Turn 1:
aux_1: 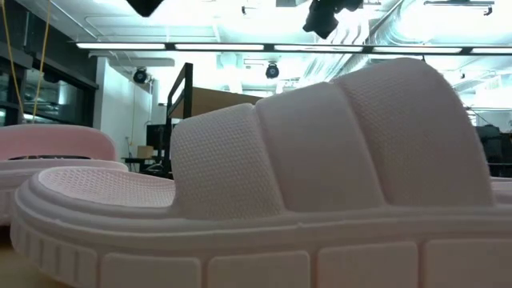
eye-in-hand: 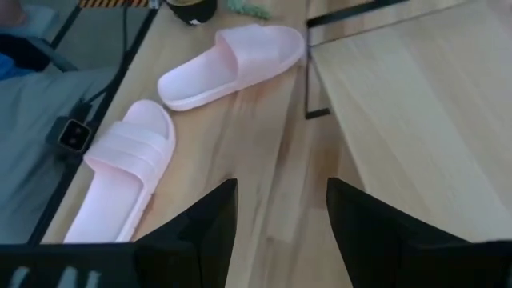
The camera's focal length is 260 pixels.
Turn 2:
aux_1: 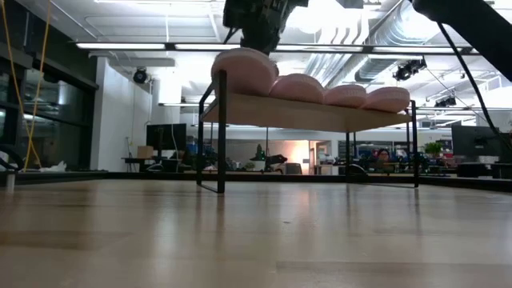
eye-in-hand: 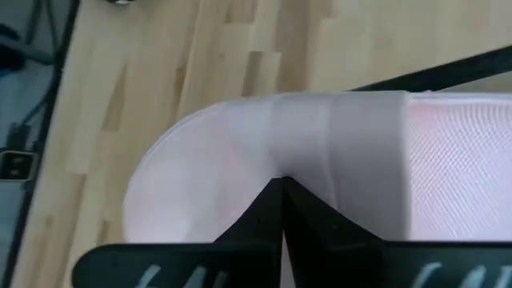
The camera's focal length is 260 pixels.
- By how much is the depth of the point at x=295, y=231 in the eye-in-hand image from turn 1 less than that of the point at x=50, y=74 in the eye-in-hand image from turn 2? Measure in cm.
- 8.5 centimeters
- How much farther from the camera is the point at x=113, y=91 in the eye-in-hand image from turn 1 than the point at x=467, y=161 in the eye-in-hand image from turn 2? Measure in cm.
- 36.5 centimeters
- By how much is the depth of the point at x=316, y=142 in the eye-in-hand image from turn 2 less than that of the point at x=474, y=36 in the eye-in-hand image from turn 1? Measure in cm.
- 13.4 centimeters
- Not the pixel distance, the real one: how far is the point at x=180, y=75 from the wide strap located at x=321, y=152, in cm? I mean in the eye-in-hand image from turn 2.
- 29.9 centimeters
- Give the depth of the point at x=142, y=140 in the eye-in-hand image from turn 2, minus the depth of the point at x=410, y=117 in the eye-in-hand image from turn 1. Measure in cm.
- 13.7 centimeters
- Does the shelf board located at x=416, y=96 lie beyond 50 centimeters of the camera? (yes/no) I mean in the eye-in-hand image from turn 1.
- no
